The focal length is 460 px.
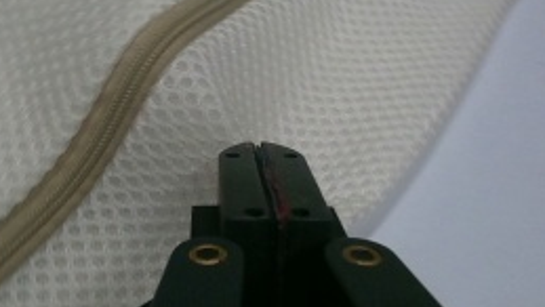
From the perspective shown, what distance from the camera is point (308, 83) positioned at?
0.145 metres

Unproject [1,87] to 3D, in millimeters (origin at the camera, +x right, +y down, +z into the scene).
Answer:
(-71, -17, 111)

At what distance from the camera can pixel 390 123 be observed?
148 millimetres

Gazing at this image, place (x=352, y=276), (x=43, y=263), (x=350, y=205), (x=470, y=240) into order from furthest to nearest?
(x=470, y=240) > (x=350, y=205) > (x=43, y=263) > (x=352, y=276)

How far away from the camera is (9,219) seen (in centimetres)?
9.3

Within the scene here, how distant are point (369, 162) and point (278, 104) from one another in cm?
3.2

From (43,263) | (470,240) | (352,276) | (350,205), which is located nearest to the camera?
(352,276)

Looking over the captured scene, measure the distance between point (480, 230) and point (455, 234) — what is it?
0.035ft

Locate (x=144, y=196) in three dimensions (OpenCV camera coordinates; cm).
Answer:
(-3.2, 1.1, 11.2)

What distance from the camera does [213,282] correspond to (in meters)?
0.064

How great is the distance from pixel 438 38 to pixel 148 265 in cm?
13.2

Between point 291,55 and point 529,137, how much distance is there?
11.6cm

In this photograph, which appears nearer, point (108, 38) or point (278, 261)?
point (278, 261)

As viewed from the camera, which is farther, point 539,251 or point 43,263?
point 539,251

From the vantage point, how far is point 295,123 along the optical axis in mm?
135

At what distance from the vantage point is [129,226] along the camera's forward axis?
0.109m

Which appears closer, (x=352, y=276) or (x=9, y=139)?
(x=352, y=276)

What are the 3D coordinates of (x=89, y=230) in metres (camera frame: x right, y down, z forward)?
(-0.043, 0.018, 0.103)

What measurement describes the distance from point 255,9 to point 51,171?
0.279ft

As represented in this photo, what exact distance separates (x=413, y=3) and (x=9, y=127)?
5.85 inches

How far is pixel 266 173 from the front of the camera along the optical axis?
9.4 centimetres

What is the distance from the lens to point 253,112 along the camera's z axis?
129 mm

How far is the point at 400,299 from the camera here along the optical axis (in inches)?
2.48
